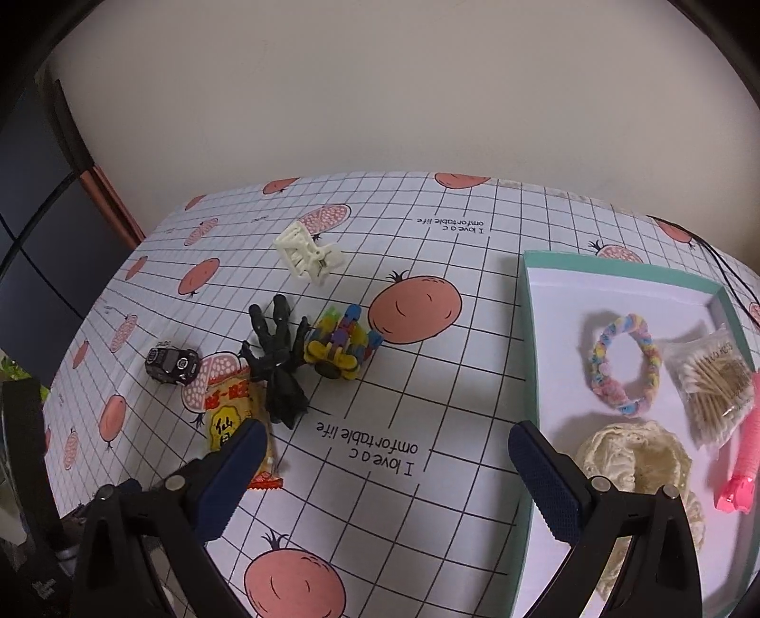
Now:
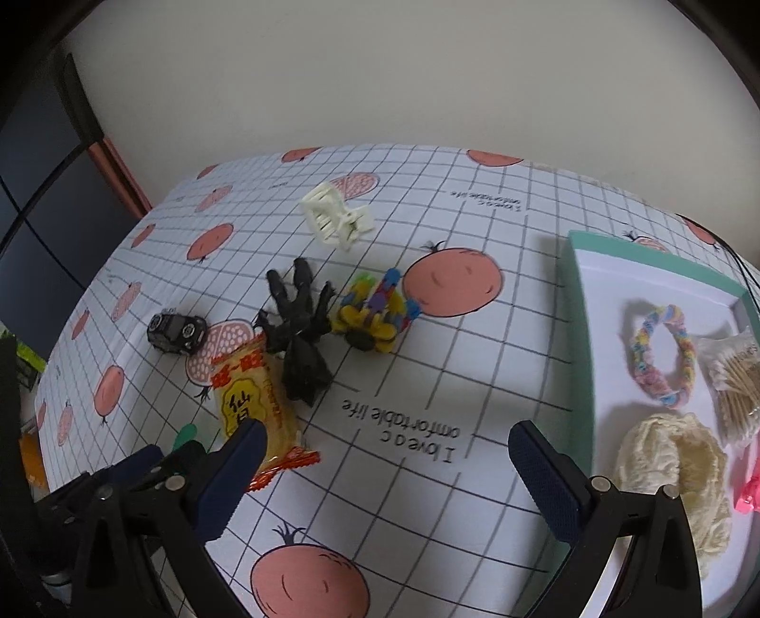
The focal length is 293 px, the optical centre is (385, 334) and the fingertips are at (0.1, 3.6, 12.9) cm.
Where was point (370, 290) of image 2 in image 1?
[335, 325]
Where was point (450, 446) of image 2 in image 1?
[410, 460]
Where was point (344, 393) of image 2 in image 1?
[318, 417]
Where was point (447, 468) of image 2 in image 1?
[408, 480]
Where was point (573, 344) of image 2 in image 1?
[526, 362]
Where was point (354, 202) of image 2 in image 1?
[327, 235]
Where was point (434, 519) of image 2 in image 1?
[398, 525]
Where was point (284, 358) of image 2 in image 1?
[267, 386]
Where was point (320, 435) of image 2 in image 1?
[298, 454]
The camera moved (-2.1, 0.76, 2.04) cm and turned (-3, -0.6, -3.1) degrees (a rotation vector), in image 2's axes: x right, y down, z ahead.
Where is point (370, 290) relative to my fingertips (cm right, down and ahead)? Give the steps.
Same point in image 1: (335, 325)
Lens distortion: small
With the camera's turn undone = (335, 325) rotated by (3, 0.6, 3.1) degrees = (339, 307)
Parallax in x = 339 - 370 = -31 px
Pixels from centre = 339 - 385 = -46 px
Depth = (focal length * move right - pixels from centre * move ahead) / parallax = (293 * (-2.1) - (-46) * 2.04) / (-31) = (-615.3 - (-93.84)) / (-31) = -521.46 / (-31) = 16.8 cm
Right of the camera = (x - centre x) * depth / focal length = (370 - 385) * 16.8 / 293 = -0.9 cm
Down from the camera = (y - centre y) * depth / focal length = (290 - 334) * 16.8 / 293 = -2.5 cm
Offset = (right, down, depth) - fingertips = (-0.9, -2.5, 16.8) - (0.1, 3.6, 12.9) = (-1.0, -6.1, 3.9) cm
Would closing now pinch that exact spot? no
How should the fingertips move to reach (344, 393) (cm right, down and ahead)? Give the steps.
Same point in image 1: (318, 417)
Lens distortion: too large to triangulate
Depth ~ 16.5 cm
Right of the camera = (x - centre x) * depth / focal length = (344 - 385) * 16.5 / 293 = -2.3 cm
Down from the camera = (y - centre y) * depth / focal length = (393 - 334) * 16.5 / 293 = 3.3 cm
Offset = (right, down, depth) - fingertips = (-2.3, 3.3, 16.5) - (0.1, 3.6, 12.9) = (-2.4, -0.3, 3.6) cm
Would closing now pinch that exact spot? no
